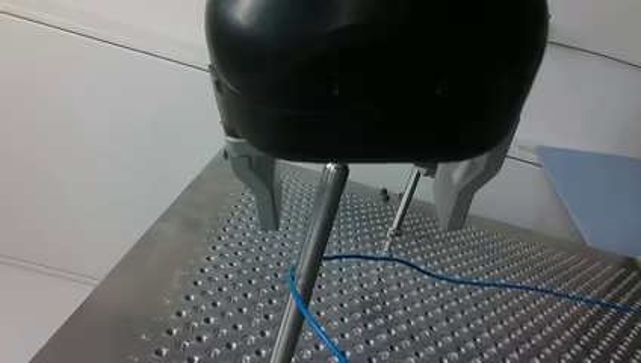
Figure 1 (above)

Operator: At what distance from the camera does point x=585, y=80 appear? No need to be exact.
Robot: 122 cm
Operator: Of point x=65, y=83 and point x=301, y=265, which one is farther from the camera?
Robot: point x=65, y=83
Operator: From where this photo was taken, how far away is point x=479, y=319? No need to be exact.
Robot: 43 cm
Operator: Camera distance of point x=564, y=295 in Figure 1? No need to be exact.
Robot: 53 cm
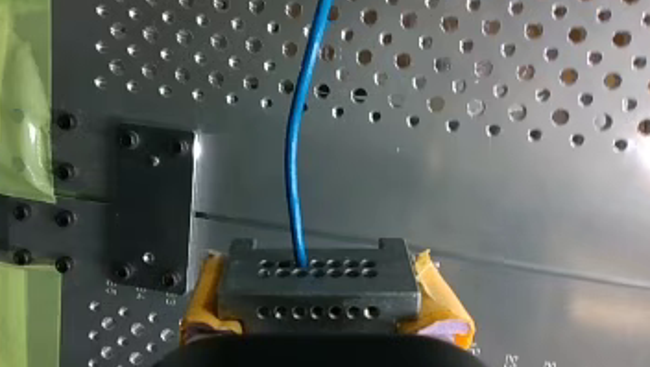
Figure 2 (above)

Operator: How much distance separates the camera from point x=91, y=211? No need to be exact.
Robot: 33 cm
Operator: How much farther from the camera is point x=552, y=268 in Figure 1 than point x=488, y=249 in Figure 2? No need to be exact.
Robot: 31 cm
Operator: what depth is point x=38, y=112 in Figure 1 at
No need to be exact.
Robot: 111 cm
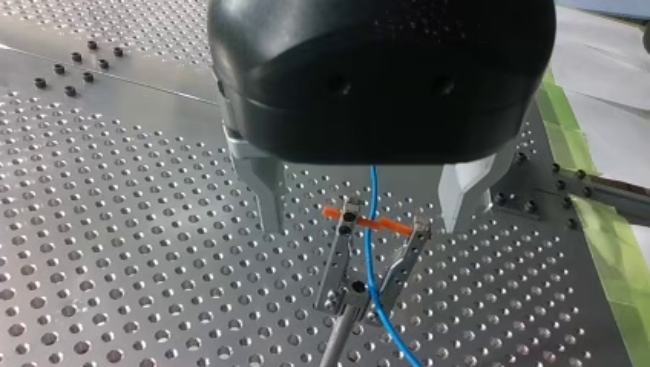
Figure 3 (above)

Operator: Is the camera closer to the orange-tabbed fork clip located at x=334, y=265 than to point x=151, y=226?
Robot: yes
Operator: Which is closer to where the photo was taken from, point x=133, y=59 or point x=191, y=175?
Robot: point x=191, y=175
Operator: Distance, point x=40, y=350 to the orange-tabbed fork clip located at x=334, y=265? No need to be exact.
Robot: 20 cm
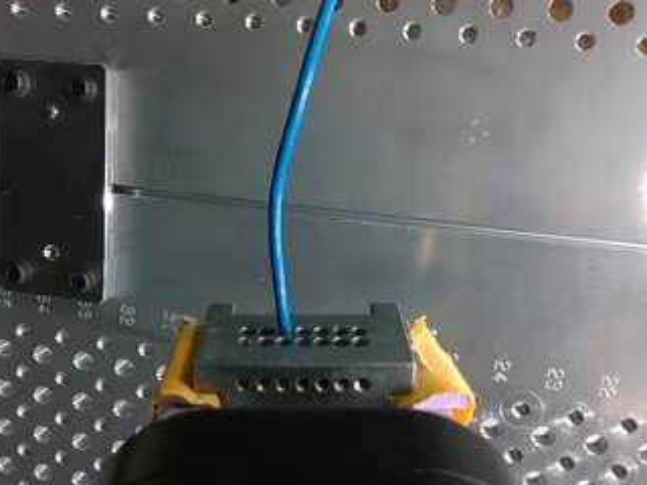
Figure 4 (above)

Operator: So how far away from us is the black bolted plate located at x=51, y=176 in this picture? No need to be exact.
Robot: 25 cm
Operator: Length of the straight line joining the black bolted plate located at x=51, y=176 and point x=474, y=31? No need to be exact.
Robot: 18 cm
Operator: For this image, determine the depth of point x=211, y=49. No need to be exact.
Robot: 24 cm
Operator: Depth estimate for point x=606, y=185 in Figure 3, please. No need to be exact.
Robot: 52 cm
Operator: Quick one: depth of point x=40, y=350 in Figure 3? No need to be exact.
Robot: 27 cm
